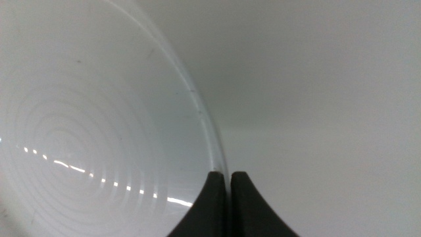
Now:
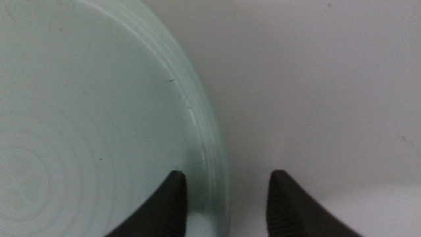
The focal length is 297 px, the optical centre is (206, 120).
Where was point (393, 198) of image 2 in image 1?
out of view
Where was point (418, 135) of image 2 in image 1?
out of view
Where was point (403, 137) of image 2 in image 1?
out of view
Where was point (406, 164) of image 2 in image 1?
out of view
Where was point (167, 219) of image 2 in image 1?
on the gripper
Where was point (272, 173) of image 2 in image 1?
on the gripper
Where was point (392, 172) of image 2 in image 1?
out of view
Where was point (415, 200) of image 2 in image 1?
out of view
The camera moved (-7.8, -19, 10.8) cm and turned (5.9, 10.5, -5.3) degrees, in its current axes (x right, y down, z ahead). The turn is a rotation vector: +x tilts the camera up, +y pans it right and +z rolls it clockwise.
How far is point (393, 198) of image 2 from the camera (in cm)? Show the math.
Match in image 1: out of view, so can't triangulate
Depth ≈ 11.9 cm
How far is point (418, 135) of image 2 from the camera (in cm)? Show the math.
Match in image 1: out of view, so can't triangulate
Depth ≈ 11.9 cm
